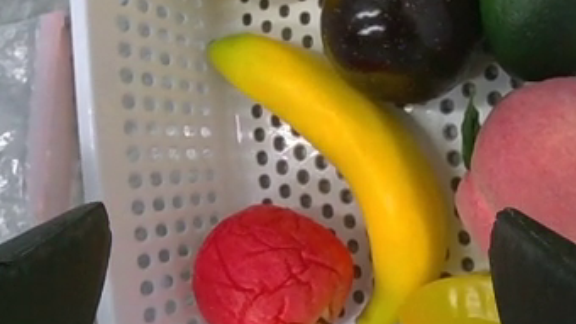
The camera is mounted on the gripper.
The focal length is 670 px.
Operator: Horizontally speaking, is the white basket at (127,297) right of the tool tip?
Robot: No.
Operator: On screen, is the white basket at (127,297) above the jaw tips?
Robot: No.
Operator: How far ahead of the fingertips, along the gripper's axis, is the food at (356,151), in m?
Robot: Around 0.094 m.
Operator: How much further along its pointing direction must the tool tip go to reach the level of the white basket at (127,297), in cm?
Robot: Around 4.4 cm.
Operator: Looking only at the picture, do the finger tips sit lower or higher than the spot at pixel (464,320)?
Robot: Higher.
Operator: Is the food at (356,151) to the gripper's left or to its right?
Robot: Right.
